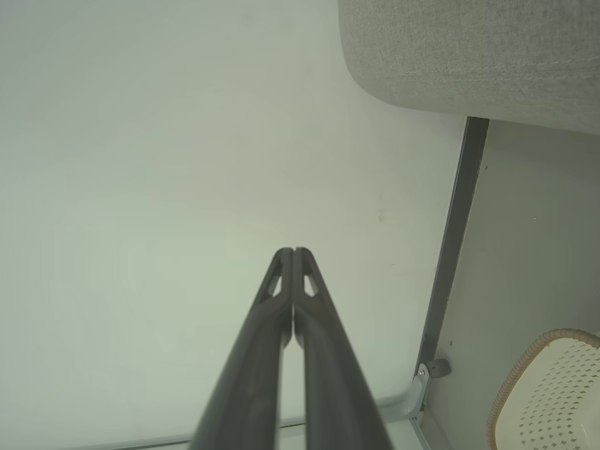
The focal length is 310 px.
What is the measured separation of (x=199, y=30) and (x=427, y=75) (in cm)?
37.9

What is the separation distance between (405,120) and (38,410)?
1.067 metres

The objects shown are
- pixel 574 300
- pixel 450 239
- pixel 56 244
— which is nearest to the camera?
pixel 574 300

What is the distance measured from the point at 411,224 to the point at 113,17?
0.629 meters

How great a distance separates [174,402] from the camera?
29.91 inches

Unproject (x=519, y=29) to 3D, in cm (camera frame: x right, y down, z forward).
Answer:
(10.9, -9.8, 15.1)

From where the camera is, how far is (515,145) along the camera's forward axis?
1.799 feet

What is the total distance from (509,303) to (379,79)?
1.675 feet

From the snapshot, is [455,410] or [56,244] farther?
[455,410]

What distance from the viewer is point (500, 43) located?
0.166 metres

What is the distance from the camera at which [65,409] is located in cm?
70.5

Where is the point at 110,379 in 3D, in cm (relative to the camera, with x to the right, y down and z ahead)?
(-45.2, 36.9, 69.6)

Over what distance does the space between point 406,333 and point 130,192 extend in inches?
28.66

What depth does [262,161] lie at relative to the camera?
22.37 inches

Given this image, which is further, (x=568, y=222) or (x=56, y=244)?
(x=56, y=244)

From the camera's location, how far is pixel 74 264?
0.575 m

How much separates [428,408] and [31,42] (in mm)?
1216

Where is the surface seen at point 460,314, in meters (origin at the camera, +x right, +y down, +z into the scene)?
(0.398, 0.222, 0.727)

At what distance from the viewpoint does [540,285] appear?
50.8 centimetres

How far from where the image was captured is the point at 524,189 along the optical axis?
534 millimetres

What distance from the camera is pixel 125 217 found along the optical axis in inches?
22.07

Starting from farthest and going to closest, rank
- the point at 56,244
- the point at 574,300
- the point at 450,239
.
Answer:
the point at 450,239
the point at 56,244
the point at 574,300

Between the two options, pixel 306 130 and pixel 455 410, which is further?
pixel 455 410
